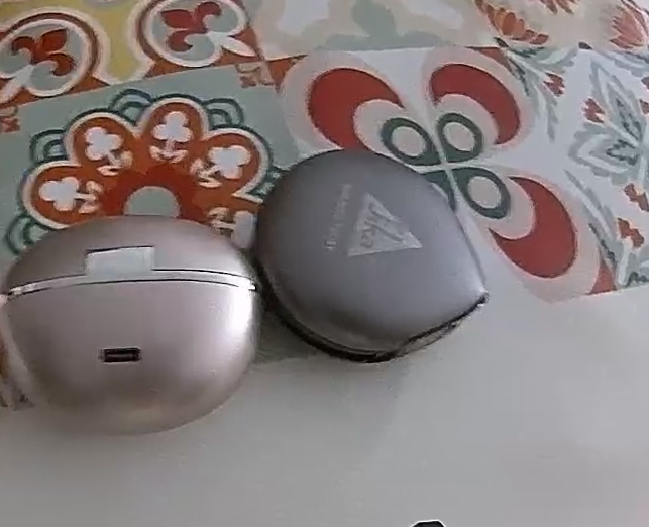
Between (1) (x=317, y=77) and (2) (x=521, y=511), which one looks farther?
(1) (x=317, y=77)

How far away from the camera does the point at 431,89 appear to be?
0.688ft

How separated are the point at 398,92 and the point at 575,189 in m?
0.069

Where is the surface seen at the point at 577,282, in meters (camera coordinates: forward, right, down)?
(0.188, 0.082, 0.003)

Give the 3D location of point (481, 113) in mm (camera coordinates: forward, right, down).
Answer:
(209, 56, -53)

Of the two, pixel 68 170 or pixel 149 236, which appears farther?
pixel 68 170

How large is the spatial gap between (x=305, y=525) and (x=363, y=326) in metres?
0.051

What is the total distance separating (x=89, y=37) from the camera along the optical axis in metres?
0.197

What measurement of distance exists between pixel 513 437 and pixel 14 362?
5.15 inches

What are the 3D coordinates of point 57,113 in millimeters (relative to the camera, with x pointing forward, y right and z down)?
(181, -82, -50)

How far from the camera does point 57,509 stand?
5.27 inches

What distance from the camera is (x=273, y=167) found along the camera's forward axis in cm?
18.5

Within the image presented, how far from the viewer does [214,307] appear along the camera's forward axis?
135 millimetres

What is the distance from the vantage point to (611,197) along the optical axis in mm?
206

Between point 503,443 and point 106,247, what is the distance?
0.115 metres

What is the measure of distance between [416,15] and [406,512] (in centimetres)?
17.5

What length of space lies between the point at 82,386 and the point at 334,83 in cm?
13.0

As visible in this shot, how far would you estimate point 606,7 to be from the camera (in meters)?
0.258

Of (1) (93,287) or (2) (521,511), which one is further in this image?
(2) (521,511)

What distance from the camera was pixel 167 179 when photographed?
17.7 centimetres

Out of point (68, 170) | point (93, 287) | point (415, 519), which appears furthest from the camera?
point (68, 170)

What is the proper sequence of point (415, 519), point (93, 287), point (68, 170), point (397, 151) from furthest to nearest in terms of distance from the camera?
point (397, 151), point (68, 170), point (415, 519), point (93, 287)

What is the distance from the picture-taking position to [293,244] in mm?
147
